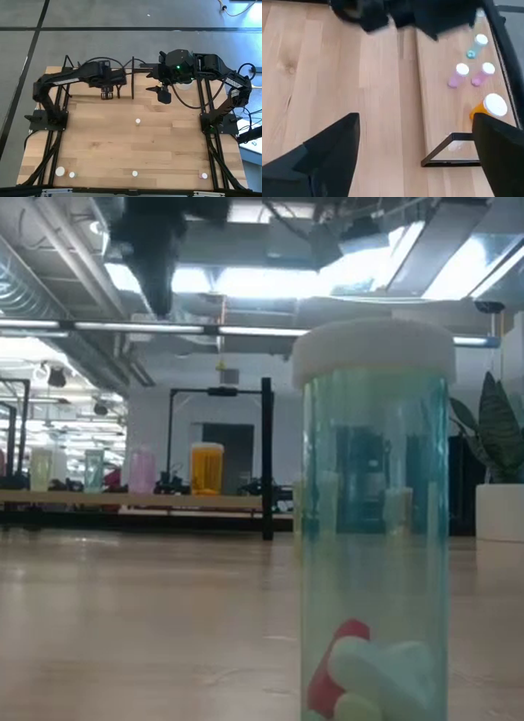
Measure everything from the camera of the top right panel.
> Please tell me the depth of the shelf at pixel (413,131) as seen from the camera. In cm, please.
52.5 cm
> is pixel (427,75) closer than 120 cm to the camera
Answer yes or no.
Yes
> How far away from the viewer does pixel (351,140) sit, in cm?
9.6 cm
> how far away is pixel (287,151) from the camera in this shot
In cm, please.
47.2 cm
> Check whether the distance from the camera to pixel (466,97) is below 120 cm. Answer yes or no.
Yes
